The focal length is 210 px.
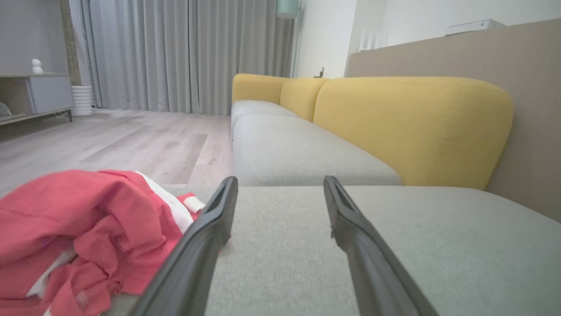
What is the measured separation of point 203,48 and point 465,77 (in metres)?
3.343

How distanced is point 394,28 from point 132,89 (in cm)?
350.2

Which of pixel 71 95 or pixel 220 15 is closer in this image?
pixel 71 95

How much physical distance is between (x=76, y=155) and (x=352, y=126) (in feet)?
6.051

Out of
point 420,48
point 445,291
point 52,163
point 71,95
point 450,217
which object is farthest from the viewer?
point 71,95

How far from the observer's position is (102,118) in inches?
101.32

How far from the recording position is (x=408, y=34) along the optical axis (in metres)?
1.504

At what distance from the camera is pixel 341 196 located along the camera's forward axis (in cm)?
9.1

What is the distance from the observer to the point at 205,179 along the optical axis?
1.299 metres

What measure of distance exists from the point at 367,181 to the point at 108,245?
26.42 inches

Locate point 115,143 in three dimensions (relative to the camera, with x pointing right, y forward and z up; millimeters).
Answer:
(-1377, 1748, 198)

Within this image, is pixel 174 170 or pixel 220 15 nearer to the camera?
pixel 174 170

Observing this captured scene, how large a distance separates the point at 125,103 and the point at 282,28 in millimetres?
2700

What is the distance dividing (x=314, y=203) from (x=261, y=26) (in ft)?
11.942

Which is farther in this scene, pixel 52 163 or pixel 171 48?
pixel 171 48

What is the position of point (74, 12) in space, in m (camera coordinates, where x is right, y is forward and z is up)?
(-2.666, 2.576, 2.000)

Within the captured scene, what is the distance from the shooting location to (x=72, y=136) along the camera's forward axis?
5.955 ft

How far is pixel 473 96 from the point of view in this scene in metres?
0.633

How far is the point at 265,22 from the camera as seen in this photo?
3.248 metres

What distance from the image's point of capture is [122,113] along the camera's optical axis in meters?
2.960

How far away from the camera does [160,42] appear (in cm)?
303.8

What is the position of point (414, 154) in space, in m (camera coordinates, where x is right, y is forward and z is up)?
(0.475, 0.750, 0.045)

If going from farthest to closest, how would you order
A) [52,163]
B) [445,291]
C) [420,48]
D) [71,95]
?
1. [71,95]
2. [52,163]
3. [420,48]
4. [445,291]
